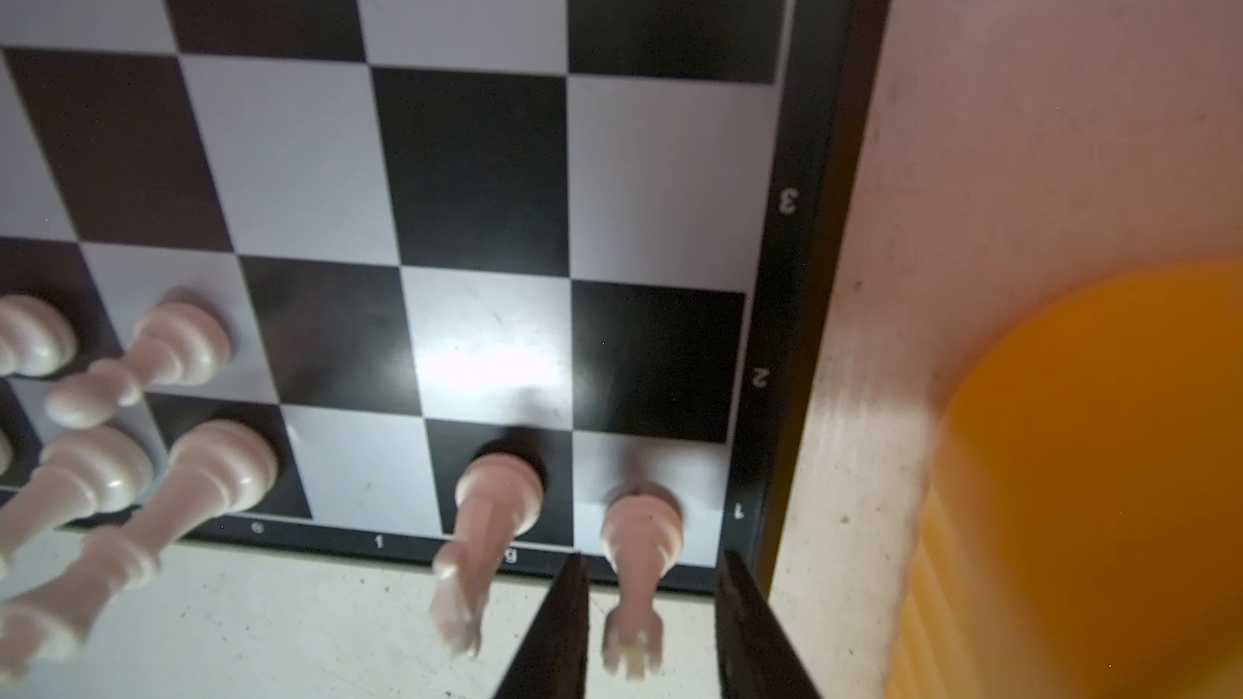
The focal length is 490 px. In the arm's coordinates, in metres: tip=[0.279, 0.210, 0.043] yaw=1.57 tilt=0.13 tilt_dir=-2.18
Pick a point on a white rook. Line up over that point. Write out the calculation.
White rook: at (643, 530)
Going straight down, the gripper lands at: (641, 578)
Offset right in the image ≈ 0.000 m
Offset up in the image ≈ 0.004 m
Image right, in the arm's axes = (cos(yaw), sin(yaw)) = (cos(1.57), sin(1.57)) = (0.001, 1.000)
Image up, in the arm's axes = (-sin(yaw), cos(yaw)) = (-1.000, 0.001)
Move = offset right × image right + offset up × image up = 0.000 × (0.001, 1.000) + 0.004 × (-1.000, 0.001) = (-0.004, 0.000) m
Goal = tip + move = (0.279, 0.210) + (-0.004, 0.000) = (0.275, 0.210) m
Distance to move = √((-0.004)² + 0.000²) = 0.004 m
Lined up already (within 0.02 m)? 0.004 < 0.02, so yes
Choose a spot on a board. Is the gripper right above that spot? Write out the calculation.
Board: at (470, 165)
Going straight down, the gripper lands at: (641, 578)
Offset right in the image ≈ -0.029 m
Offset up in the image ≈ 0.071 m
Image right, in the arm's axes = (cos(yaw), sin(yaw)) = (cos(1.57), sin(1.57)) = (0.001, 1.000)
Image up, in the arm's axes = (-sin(yaw), cos(yaw)) = (-1.000, 0.001)
Move = offset right × image right + offset up × image up = -0.029 × (0.001, 1.000) + 0.071 × (-1.000, 0.001) = (-0.071, -0.029) m
Goal = tip + move = (0.279, 0.210) + (-0.071, -0.029) = (0.208, 0.181) m
Distance to move = √((-0.071)² + (-0.029)²) = 0.077 m
Lined up (within 0.02 m)? 0.077 ≥ 0.02, so no
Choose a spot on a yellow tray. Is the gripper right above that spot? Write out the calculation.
Yellow tray: at (1148, 431)
Going straight down, the gripper lands at: (641, 578)
Offset right in the image ≈ 0.068 m
Offset up in the image ≈ 0.044 m
Image right, in the arm's axes = (cos(yaw), sin(yaw)) = (cos(1.57), sin(1.57)) = (0.001, 1.000)
Image up, in the arm's axes = (-sin(yaw), cos(yaw)) = (-1.000, 0.001)
Move = offset right × image right + offset up × image up = 0.068 × (0.001, 1.000) + 0.044 × (-1.000, 0.001) = (-0.044, 0.068) m
Goal = tip + move = (0.279, 0.210) + (-0.044, 0.068) = (0.235, 0.278) m
Distance to move = √((-0.044)² + 0.068²) = 0.081 m
Lined up (within 0.02 m)? 0.081 ≥ 0.02, so no
